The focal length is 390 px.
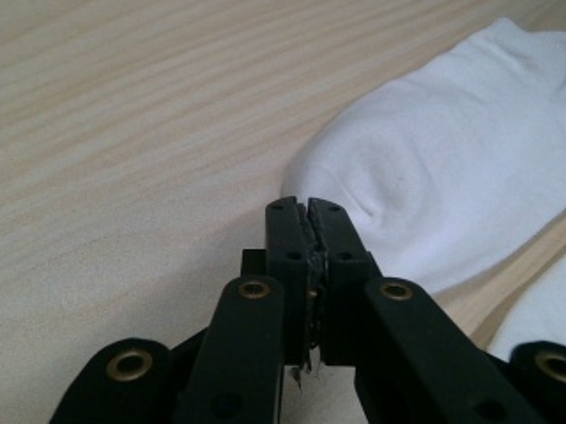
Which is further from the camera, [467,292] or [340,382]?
[467,292]

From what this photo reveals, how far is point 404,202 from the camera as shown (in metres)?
0.117

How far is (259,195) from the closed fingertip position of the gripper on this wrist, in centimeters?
2.0

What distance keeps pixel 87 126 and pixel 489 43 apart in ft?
0.587

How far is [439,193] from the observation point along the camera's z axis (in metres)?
0.125

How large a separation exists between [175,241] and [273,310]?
0.055m

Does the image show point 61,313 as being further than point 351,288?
Yes

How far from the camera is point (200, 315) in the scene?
10.3cm

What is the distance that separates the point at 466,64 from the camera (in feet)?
0.569

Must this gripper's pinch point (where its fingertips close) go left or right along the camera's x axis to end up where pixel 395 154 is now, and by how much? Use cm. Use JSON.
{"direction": "right", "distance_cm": 3.0}

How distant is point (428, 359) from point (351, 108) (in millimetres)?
112

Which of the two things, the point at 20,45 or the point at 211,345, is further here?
the point at 20,45

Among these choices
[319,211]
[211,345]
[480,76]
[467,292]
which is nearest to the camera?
[211,345]

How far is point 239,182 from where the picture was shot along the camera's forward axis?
124mm

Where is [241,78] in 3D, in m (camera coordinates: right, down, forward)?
(-0.016, -0.051, 0.146)

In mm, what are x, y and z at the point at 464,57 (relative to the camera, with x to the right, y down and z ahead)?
(82, -70, 176)

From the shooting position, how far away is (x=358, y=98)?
0.508ft

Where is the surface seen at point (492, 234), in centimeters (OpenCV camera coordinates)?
(6.6, 0.7, 12.3)

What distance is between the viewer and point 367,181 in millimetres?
117

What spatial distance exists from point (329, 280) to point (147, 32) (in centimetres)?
12.6

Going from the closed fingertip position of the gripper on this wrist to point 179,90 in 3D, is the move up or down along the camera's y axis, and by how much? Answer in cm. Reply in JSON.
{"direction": "up", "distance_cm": 4.6}

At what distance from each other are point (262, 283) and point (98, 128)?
86 mm

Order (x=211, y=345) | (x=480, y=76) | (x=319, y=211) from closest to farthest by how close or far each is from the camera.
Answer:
(x=211, y=345) → (x=319, y=211) → (x=480, y=76)

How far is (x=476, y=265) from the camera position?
0.119 m

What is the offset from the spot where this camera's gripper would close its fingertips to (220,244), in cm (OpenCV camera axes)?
(-2.5, 0.8, 0.1)

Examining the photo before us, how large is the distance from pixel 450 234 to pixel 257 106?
0.259ft

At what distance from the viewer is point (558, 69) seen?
0.602 feet
